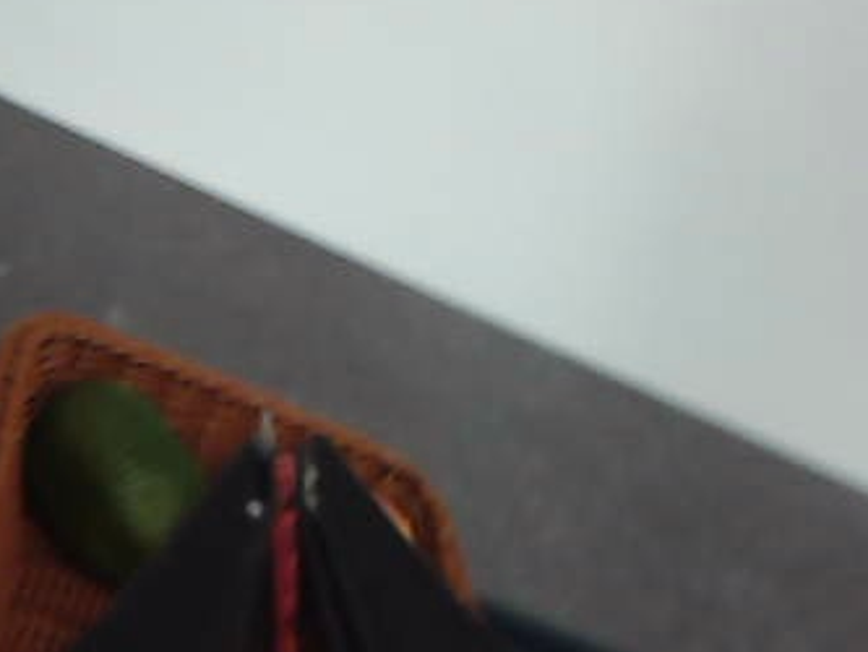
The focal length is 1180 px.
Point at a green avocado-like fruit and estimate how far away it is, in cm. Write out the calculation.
Location: (115, 478)
Endpoints: (45, 526), (162, 418)
Span in the image = sqrt((162 - 45)^2 + (526 - 418)^2) = 159 px
True span ≈ 5.6 cm
Distance from the camera = focal length * true span / span in the image = 1180 * 5.6 / 159 = 41.6 cm
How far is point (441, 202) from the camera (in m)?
0.81
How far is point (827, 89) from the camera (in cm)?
78.7
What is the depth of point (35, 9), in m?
0.74
